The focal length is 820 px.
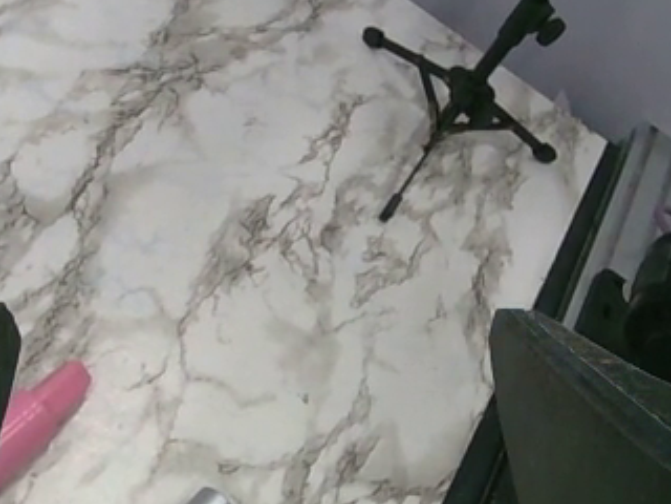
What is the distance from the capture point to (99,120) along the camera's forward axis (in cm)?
57.0

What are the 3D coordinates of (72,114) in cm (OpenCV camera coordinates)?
(-18.4, -9.6, 56.3)

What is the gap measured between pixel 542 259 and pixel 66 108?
38.5 centimetres

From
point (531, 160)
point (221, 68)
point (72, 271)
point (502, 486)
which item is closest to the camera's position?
point (72, 271)

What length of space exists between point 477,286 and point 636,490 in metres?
0.540

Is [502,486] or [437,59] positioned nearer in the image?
[502,486]

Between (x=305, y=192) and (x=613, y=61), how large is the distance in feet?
1.180

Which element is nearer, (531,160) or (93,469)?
(93,469)

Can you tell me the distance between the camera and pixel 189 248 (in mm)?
545

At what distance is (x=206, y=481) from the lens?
0.471 metres

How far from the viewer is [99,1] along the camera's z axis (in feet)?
2.061

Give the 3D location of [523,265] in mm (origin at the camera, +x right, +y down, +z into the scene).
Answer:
(147, 10, 657)

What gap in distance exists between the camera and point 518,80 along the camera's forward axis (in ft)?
2.561

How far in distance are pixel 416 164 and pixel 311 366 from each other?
209mm

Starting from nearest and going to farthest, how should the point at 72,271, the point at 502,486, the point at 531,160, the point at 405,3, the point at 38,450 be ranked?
the point at 38,450 < the point at 72,271 < the point at 502,486 < the point at 531,160 < the point at 405,3

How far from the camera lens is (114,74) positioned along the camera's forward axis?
595 millimetres

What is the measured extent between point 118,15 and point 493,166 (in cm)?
33.2

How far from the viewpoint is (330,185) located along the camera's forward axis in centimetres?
62.2

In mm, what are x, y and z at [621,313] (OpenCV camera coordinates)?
(224, 48, 657)

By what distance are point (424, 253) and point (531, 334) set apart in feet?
1.623

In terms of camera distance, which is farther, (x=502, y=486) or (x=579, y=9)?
(x=579, y=9)

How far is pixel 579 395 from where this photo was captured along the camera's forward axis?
0.107 m

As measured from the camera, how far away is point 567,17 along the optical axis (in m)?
0.773
